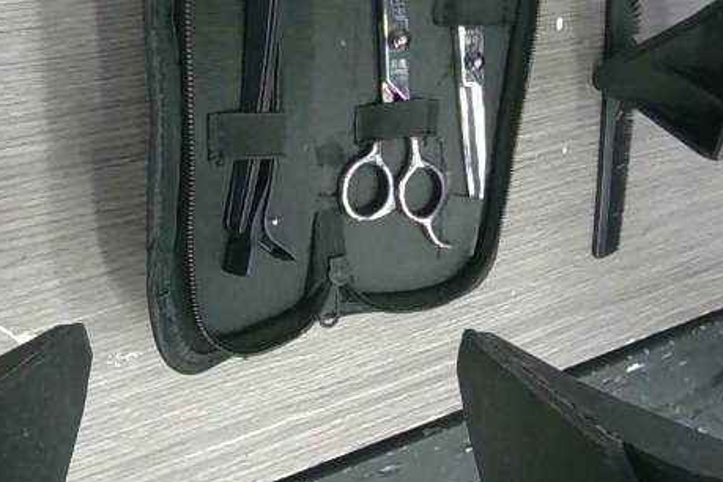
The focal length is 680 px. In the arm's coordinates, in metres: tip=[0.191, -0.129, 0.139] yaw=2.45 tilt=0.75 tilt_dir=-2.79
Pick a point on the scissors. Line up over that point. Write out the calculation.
Scissors: pixel (471, 62)
Where the gripper would land: (167, 258)
Gap right in the image ≈ 0.149 m
Gap up in the image ≈ 0.065 m
Image right, in the arm's axes = (cos(yaw), sin(yaw)) = (cos(2.45), sin(2.45)) = (-0.770, 0.638)
Image up, in the arm's axes = (-sin(yaw), cos(yaw)) = (-0.638, -0.770)
Move = gap right · image right + gap up · image up = 0.149 · (-0.770, 0.638) + 0.065 · (-0.638, -0.770) = (-0.156, 0.045) m
Target = tip + move = (0.191, -0.129) + (-0.156, 0.045) = (0.035, -0.084) m
Length of the move = √((-0.156)² + 0.045²) = 0.162 m
Lined up before the move (within 0.02 m)? 0.162 ≥ 0.02, so no
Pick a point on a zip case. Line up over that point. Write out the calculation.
Zip case: pixel (304, 79)
Where the gripper would land: (167, 258)
Gap right in the image ≈ 0.069 m
Gap up in the image ≈ 0.057 m
Image right, in the arm's axes = (cos(yaw), sin(yaw)) = (cos(2.45), sin(2.45)) = (-0.770, 0.638)
Image up, in the arm's axes = (-sin(yaw), cos(yaw)) = (-0.638, -0.770)
Move = gap right · image right + gap up · image up = 0.069 · (-0.770, 0.638) + 0.057 · (-0.638, -0.770) = (-0.089, 0.000) m
Target = tip + move = (0.191, -0.129) + (-0.089, 0.000) = (0.102, -0.129) m
Length of the move = √((-0.089)² + 0.000²) = 0.089 m
Lined up before the move (within 0.02 m)? 0.089 ≥ 0.02, so no
